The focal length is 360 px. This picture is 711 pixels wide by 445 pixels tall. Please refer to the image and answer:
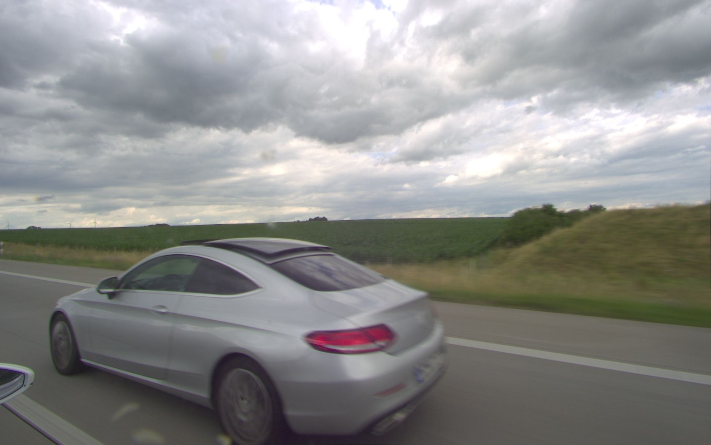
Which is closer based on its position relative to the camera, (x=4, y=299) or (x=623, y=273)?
(x=4, y=299)

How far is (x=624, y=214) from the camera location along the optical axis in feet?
78.9

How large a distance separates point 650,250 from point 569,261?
13.3 feet

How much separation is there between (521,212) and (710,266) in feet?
99.6

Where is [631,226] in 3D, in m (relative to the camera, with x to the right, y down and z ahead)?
(17.03, -0.15, 22.44)

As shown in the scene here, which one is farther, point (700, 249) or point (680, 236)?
point (680, 236)

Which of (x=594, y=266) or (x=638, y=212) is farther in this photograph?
(x=638, y=212)

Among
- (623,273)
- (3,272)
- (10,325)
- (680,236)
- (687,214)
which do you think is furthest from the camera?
(687,214)

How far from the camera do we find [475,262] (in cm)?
2418

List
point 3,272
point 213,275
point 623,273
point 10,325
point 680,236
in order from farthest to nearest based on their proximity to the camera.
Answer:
point 680,236
point 623,273
point 3,272
point 10,325
point 213,275

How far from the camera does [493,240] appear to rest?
44.7 meters

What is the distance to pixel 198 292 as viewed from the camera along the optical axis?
2.80 m

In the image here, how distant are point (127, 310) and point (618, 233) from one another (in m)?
25.7

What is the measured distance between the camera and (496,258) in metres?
26.7

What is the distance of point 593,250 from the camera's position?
21.1m

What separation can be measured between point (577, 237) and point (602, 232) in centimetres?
149

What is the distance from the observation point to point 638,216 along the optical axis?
76.1ft

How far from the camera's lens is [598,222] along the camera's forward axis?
2382 centimetres

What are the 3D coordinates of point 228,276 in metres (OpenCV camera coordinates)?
(-0.99, 0.35, 2.84)

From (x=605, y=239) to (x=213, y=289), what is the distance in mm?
24896

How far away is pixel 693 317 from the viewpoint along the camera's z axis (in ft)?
20.7

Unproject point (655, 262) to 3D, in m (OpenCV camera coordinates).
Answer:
(15.48, 1.63, 18.81)

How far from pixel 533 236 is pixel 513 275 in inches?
774
